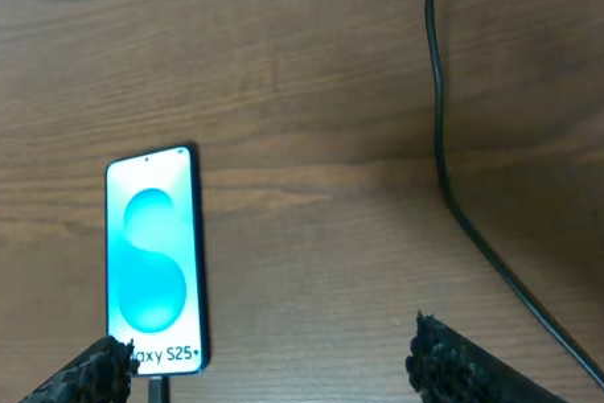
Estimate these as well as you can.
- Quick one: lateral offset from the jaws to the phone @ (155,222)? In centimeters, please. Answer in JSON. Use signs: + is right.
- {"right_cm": -7.3}
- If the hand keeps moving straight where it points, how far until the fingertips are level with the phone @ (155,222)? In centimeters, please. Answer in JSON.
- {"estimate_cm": 20.4}
